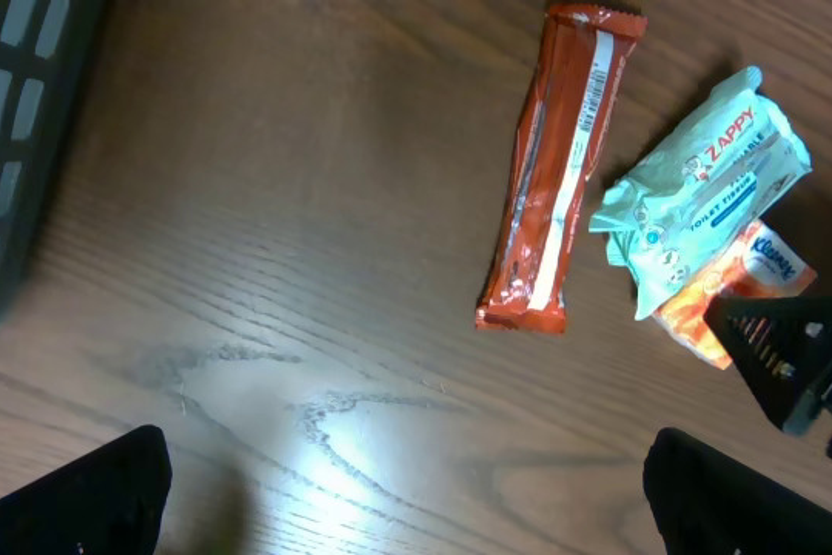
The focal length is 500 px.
1. how far is the glossy red snack packet at 592,33 away from the gripper tips
approx. 24.4 centimetres
2. To center the teal pack at 729,162 on the gripper's axis, what sideways and vertical motion is required?
16.5 centimetres to the right, 1.4 centimetres up
3. Still short of the teal pack at 729,162 after the jaws advance 8 centimetres straight ahead?
yes
